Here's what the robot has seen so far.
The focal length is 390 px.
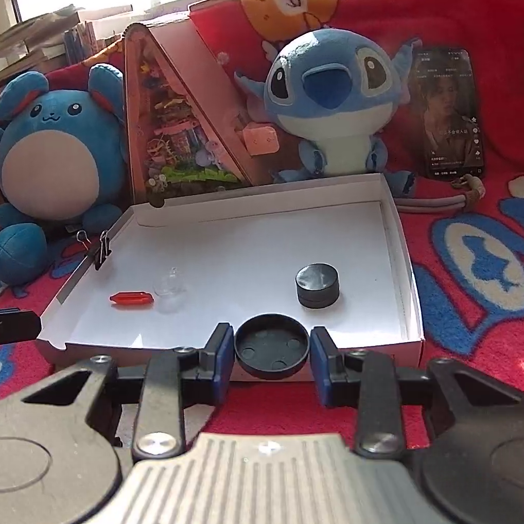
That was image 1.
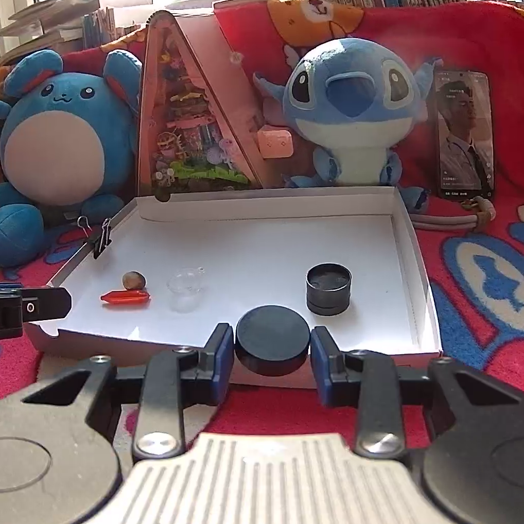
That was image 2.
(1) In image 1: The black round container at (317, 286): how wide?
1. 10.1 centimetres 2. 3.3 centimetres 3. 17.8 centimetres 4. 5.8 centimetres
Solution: 2.
